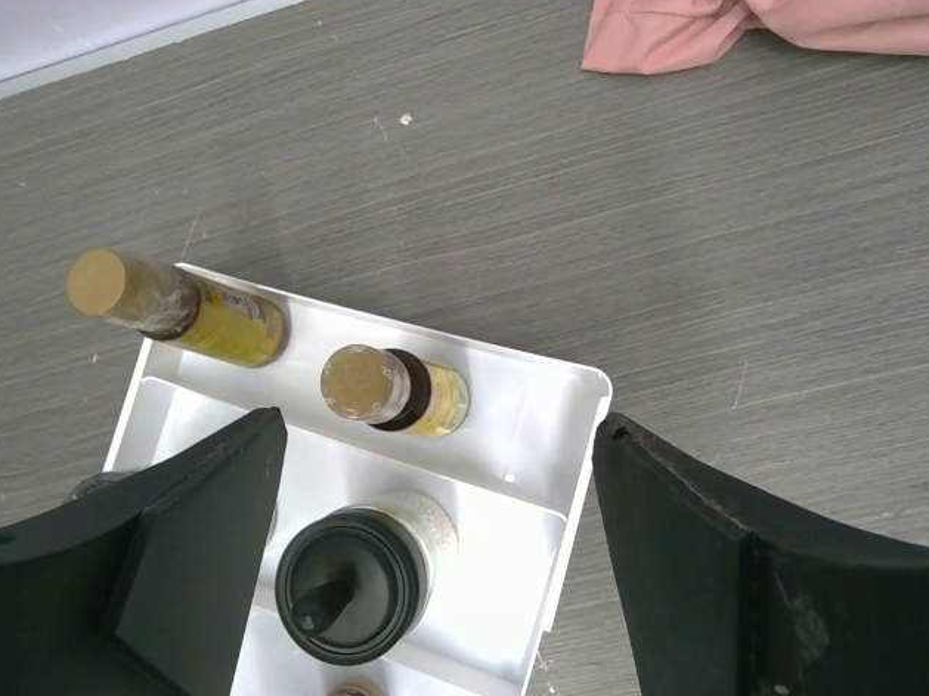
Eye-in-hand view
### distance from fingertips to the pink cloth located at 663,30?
32.6 centimeters

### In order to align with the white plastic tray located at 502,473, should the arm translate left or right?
right

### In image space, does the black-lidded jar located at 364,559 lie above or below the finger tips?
below

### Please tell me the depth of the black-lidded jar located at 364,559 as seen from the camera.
26.4 centimeters

